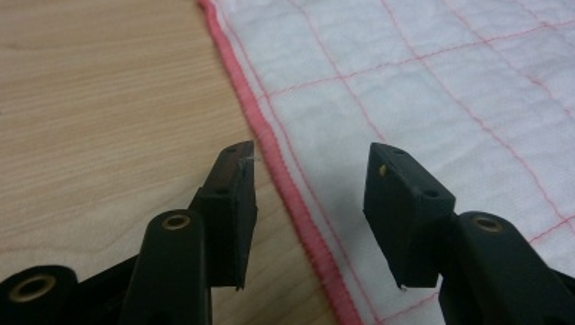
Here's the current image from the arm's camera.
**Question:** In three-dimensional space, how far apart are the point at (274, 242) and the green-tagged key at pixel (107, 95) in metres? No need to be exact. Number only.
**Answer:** not visible

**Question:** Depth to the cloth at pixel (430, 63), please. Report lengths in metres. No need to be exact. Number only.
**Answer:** 0.16

